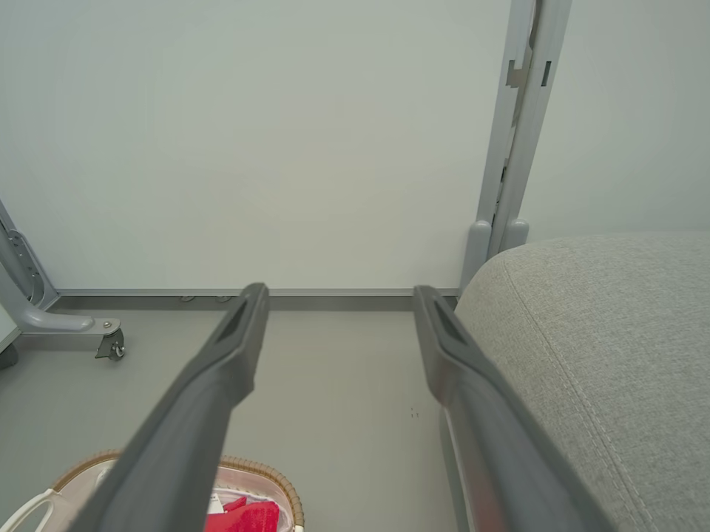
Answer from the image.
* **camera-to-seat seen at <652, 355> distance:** 268 mm
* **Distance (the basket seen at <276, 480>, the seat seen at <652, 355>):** 358 mm
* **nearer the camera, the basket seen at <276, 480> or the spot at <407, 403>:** the basket seen at <276, 480>
